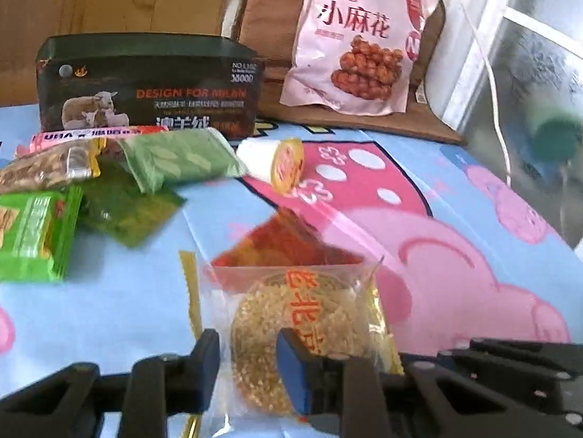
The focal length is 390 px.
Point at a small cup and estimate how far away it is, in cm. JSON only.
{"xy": [279, 158], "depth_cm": 29.1}
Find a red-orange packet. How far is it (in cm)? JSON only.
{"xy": [282, 245], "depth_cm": 24.9}
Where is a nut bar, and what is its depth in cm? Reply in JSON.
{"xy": [51, 166], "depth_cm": 24.0}
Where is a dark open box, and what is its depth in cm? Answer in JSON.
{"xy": [151, 90], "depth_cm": 30.4}
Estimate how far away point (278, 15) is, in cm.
45.2
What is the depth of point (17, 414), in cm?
6.4
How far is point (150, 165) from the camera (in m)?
0.274
